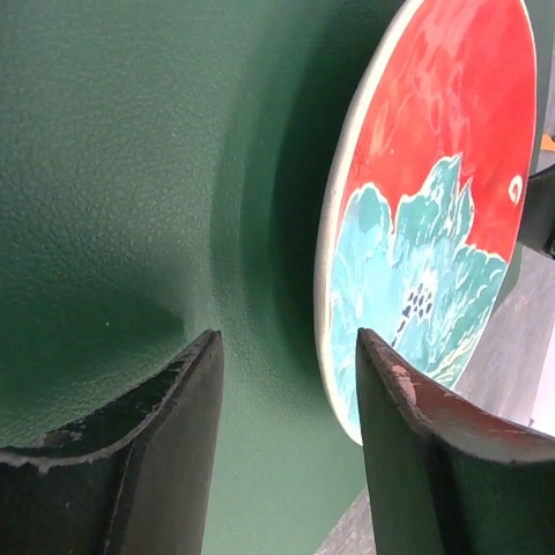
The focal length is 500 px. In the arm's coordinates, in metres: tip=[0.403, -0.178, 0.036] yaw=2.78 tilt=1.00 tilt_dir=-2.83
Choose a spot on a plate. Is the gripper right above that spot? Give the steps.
Plate: pixel (424, 193)
Going straight down, the gripper lands at: (224, 319)
Gap right in the picture ≈ 0.119 m
Gap up in the picture ≈ 0.027 m
Picture right, in the arm's axes = (cos(yaw), sin(yaw)) = (cos(2.78), sin(2.78)) = (-0.935, 0.354)
Picture up, in the arm's axes = (-sin(yaw), cos(yaw)) = (-0.354, -0.935)
Move = gap right × picture right + gap up × picture up = 0.119 × (-0.935, 0.354) + 0.027 × (-0.354, -0.935) = (-0.121, 0.017) m
New position = tip + move = (0.403, -0.178) + (-0.121, 0.017) = (0.282, -0.161) m
Length of the move = √((-0.121)² + 0.017²) = 0.122 m
Lined up (within 0.02 m)? 0.122 ≥ 0.02, so no
